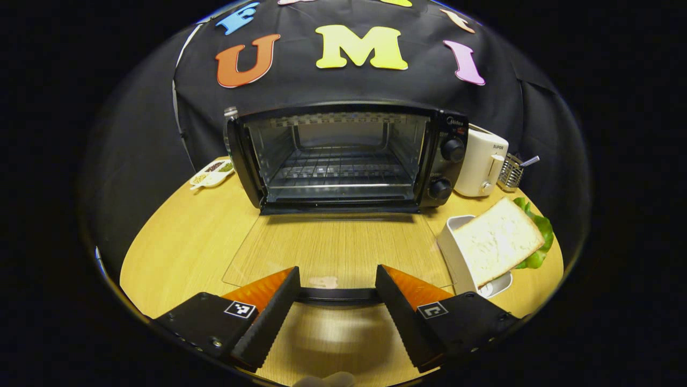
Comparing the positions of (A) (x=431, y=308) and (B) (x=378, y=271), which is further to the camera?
(B) (x=378, y=271)

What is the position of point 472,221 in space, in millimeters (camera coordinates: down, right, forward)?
(37, 182, 186)

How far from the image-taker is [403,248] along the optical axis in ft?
0.71

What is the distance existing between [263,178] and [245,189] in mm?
37

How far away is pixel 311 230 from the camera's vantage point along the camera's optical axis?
253mm

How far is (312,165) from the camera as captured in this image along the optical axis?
34.7 centimetres

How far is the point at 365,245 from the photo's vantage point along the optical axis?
0.737 feet

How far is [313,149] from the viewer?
16.19 inches

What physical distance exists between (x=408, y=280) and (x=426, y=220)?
6.79 inches

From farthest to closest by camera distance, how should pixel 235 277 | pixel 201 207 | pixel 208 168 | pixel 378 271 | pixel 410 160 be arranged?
pixel 208 168
pixel 201 207
pixel 410 160
pixel 235 277
pixel 378 271

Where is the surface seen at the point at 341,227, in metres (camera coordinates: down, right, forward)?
(0.051, -0.001, 0.256)

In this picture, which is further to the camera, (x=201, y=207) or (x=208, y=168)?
(x=208, y=168)

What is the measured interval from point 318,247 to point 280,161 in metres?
0.20

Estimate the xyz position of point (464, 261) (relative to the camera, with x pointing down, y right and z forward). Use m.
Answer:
(0.077, 0.130, 0.134)

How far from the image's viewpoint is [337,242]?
233 mm

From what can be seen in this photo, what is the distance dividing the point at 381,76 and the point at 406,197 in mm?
530

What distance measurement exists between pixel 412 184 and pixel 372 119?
125 millimetres

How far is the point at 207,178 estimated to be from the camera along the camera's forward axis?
371mm

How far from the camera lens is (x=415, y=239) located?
22.4cm

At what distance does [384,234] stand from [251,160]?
229 mm

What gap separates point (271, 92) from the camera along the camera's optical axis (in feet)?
1.57

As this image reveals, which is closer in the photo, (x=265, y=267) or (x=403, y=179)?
(x=265, y=267)

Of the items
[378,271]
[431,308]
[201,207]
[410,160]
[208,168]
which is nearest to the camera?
[431,308]
